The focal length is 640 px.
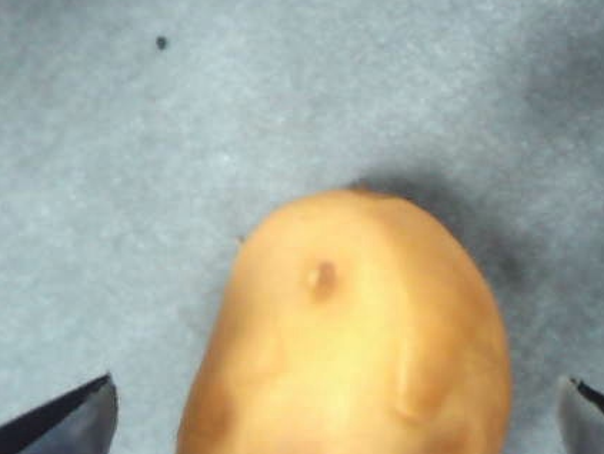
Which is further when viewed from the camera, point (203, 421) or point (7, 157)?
point (7, 157)

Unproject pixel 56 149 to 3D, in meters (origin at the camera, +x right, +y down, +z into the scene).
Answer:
(-0.060, -0.019, 0.166)

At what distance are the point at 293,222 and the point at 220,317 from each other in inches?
0.95

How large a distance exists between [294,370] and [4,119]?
0.349 feet

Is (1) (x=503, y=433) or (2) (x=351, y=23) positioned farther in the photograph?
(2) (x=351, y=23)

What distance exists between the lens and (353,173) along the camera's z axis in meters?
0.156

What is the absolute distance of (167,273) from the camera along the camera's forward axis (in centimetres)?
16.4

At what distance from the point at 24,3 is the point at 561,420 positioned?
15.7cm

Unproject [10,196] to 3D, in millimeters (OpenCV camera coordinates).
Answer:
(-72, -7, 169)

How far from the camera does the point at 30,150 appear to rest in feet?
0.548

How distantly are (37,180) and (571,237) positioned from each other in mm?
131

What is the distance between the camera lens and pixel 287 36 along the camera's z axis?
0.512 feet

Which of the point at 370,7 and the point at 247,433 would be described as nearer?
the point at 247,433

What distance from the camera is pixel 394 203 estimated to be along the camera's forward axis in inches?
4.85

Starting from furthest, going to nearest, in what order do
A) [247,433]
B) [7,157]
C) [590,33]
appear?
[7,157]
[590,33]
[247,433]

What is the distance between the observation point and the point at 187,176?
0.161 metres

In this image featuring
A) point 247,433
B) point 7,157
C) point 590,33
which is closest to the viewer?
point 247,433

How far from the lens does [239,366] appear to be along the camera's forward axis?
0.113 meters

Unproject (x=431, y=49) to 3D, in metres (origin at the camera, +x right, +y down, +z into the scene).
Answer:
(0.030, -0.041, 0.151)

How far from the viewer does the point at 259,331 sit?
11.3 centimetres

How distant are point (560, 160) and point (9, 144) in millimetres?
134

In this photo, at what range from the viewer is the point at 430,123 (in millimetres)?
152
